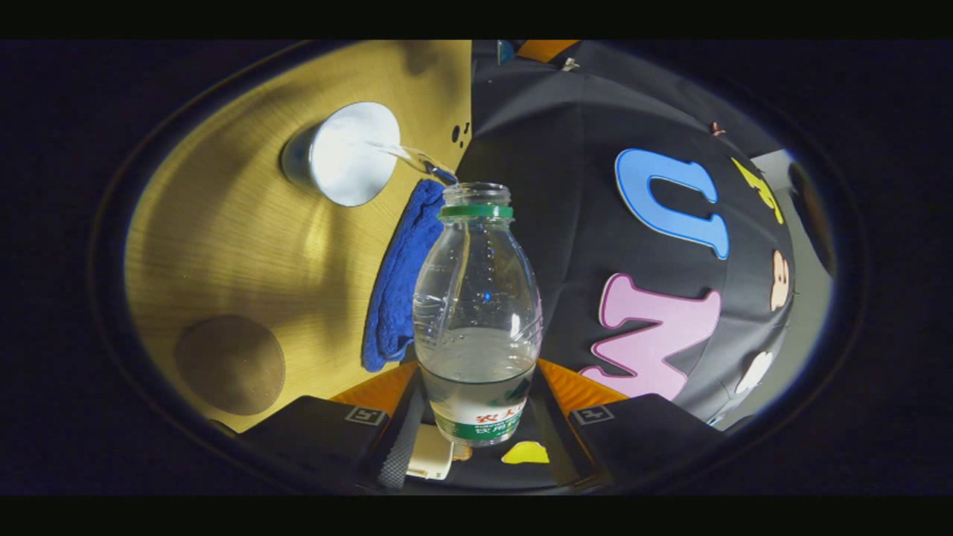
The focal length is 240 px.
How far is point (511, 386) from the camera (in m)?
0.108
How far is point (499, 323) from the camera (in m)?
0.101
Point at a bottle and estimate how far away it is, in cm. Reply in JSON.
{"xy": [478, 307], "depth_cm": 10.0}
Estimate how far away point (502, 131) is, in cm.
42.8
